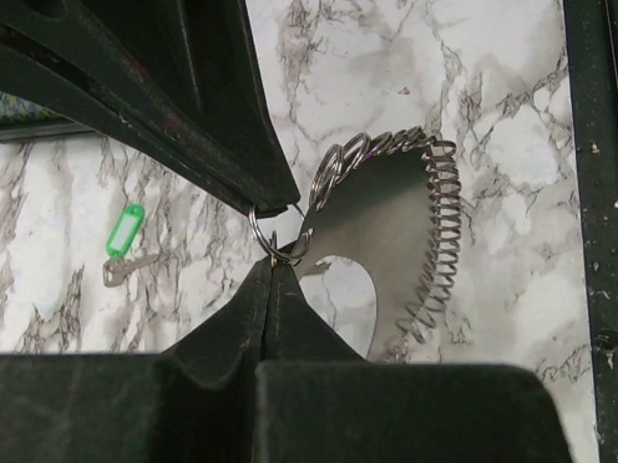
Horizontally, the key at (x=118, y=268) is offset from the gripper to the left.
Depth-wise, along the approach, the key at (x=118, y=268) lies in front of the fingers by 14.2cm.
